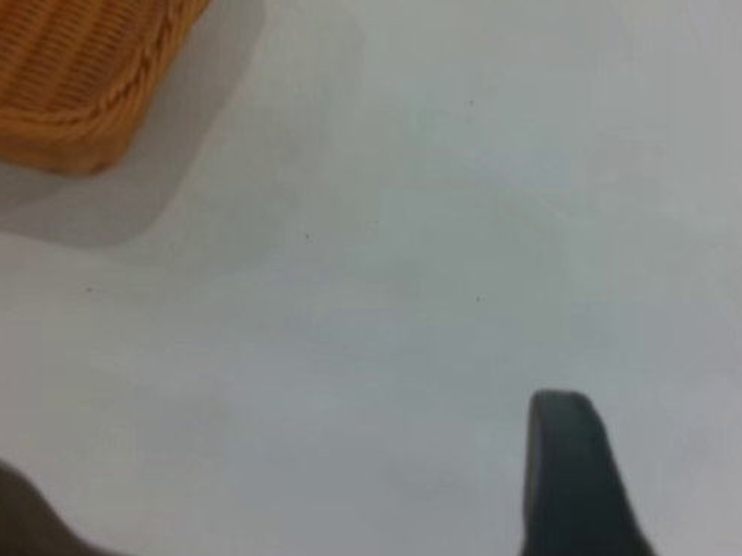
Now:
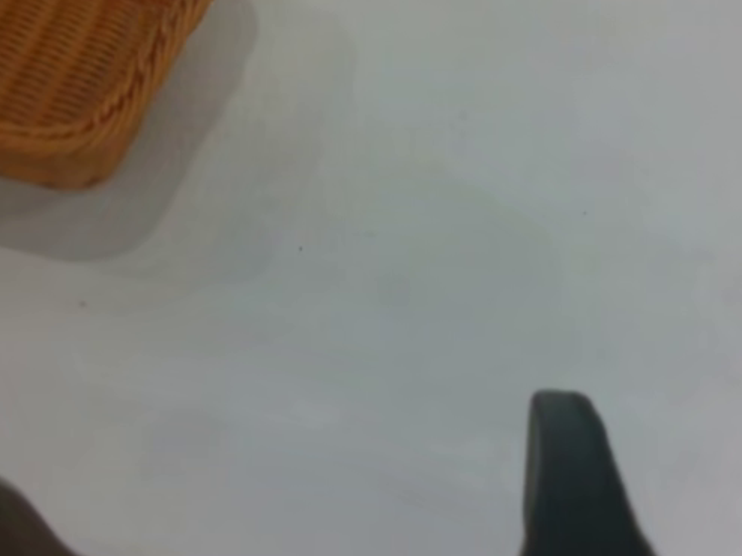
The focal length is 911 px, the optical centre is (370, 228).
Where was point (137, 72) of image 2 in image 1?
[143, 59]
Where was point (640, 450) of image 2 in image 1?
[647, 439]
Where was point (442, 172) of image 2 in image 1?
[450, 159]
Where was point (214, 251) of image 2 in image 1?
[220, 238]
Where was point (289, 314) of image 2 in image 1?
[295, 302]
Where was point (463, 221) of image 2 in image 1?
[470, 209]
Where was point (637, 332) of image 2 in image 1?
[645, 322]
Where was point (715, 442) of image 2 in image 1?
[723, 432]
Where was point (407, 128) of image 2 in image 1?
[415, 115]
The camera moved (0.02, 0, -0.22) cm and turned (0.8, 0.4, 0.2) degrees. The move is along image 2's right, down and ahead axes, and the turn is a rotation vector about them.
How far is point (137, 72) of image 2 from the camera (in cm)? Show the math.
Match in image 1: (143, 59)
Lens distortion: small
With the camera's turn undone = (143, 59) rotated by (-0.8, -0.4, -0.2) degrees = (136, 73)
Disparity in x = 136 − 137 = -1 px, too small to triangulate
Estimated depth ≈ 40.0 cm
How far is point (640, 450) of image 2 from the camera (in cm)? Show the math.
Match in image 1: (647, 439)
Lens distortion: small
With the camera's turn undone = (647, 439) rotated by (-0.8, -0.4, -0.2) degrees = (642, 451)
Disparity in x = 642 − 640 = 2 px, too small to triangulate
Estimated depth ≈ 44.5 cm
